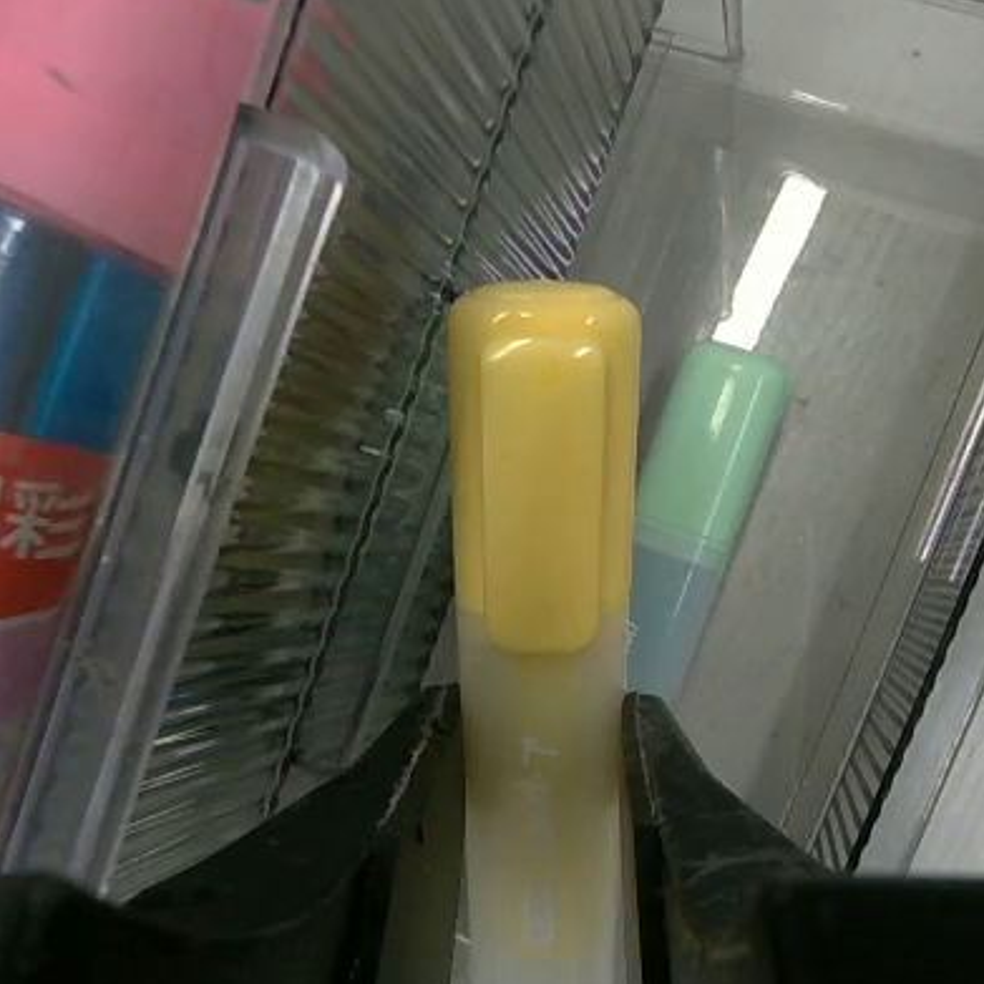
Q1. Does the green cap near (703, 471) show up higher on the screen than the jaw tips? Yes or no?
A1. Yes.

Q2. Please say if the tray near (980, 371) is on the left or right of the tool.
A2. right

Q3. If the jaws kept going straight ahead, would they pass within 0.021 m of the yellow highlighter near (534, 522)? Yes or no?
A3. No.

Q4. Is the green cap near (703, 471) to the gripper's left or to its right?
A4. right

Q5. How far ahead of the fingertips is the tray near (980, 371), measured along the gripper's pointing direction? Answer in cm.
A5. 9.9

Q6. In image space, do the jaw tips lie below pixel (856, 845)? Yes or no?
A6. No.

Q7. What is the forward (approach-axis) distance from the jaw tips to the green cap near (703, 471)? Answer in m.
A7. 0.090

